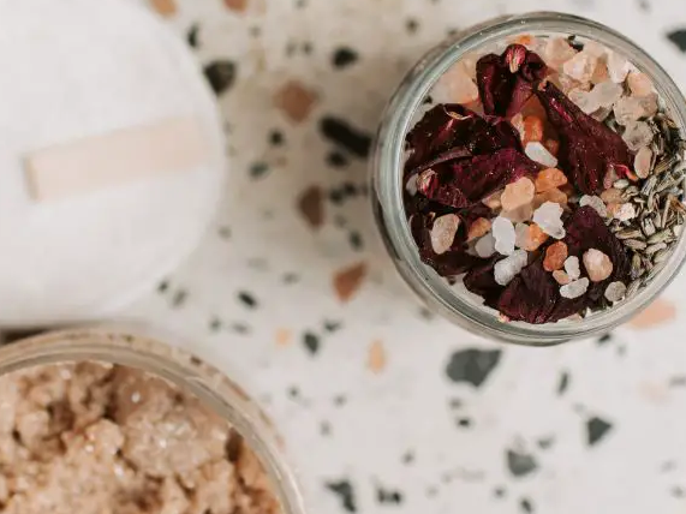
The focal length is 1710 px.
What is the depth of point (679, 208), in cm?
32.7
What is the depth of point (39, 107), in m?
0.363
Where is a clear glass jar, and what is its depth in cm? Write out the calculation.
Location: (394, 185)
Edge pixels: (398, 90), (666, 286)
Span in the image = sqrt((666 - 398)^2 + (286 - 90)^2) = 332 px
Actual span ≈ 6.4 cm
Depth = focal length * actual span / span in the image = 1710 * 6.4 / 332 = 33.0 cm
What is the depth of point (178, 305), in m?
0.372
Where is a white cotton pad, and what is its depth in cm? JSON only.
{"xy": [21, 114], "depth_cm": 36.3}
